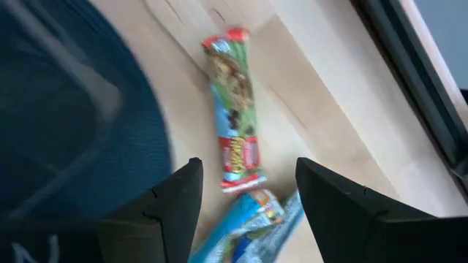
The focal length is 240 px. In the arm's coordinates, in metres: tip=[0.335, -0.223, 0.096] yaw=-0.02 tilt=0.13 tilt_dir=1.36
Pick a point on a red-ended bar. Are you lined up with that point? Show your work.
Red-ended bar: at (235, 137)
Where the gripper would land: (243, 128)
Error right in the image ≈ -0.006 m
Error up in the image ≈ -0.007 m
Image right, in the arm's axes = (cos(yaw), sin(yaw)) = (cos(-0.02), sin(-0.02)) = (1.000, -0.020)
Image up, in the arm's axes = (-sin(yaw), cos(yaw)) = (0.020, 1.000)
Move = error right × image right + error up × image up = -0.006 × (1.000, -0.020) + (-0.007) × (0.020, 1.000) = (-0.006, -0.007) m
Target = tip + move = (0.335, -0.223) + (-0.006, -0.007) = (0.329, -0.230) m
Distance to move = √((-0.006)² + (-0.007)²) = 0.009 m
Lined up (within 0.02 m)? 0.009 < 0.02, so yes
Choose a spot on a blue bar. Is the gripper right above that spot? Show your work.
Blue bar: at (248, 223)
Where the gripper would land: (243, 128)
Error right in the image ≈ 0.007 m
Error up in the image ≈ -0.085 m
Image right, in the arm's axes = (cos(yaw), sin(yaw)) = (cos(-0.02), sin(-0.02)) = (1.000, -0.020)
Image up, in the arm's axes = (-sin(yaw), cos(yaw)) = (0.020, 1.000)
Move = error right × image right + error up × image up = 0.007 × (1.000, -0.020) + (-0.085) × (0.020, 1.000) = (0.005, -0.085) m
Target = tip + move = (0.335, -0.223) + (0.005, -0.085) = (0.340, -0.308) m
Distance to move = √(0.005² + (-0.085)²) = 0.085 m
Lined up (within 0.02 m)? 0.085 ≥ 0.02, so no
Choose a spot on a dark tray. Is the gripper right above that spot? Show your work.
Dark tray: at (80, 116)
Where the gripper would land: (243, 128)
Error right in the image ≈ -0.136 m
Error up in the image ≈ 0.008 m
Image right, in the arm's axes = (cos(yaw), sin(yaw)) = (cos(-0.02), sin(-0.02)) = (1.000, -0.020)
Image up, in the arm's axes = (-sin(yaw), cos(yaw)) = (0.020, 1.000)
Move = error right × image right + error up × image up = -0.136 × (1.000, -0.020) + 0.008 × (0.020, 1.000) = (-0.136, 0.011) m
Target = tip + move = (0.335, -0.223) + (-0.136, 0.011) = (0.199, -0.212) m
Distance to move = √((-0.136)² + 0.011²) = 0.136 m
Lined up (within 0.02 m)? 0.136 ≥ 0.02, so no
